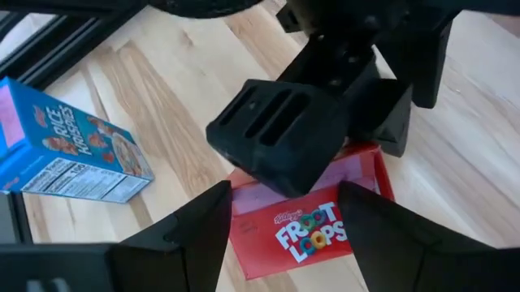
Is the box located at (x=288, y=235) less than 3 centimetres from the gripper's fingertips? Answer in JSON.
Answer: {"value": true}
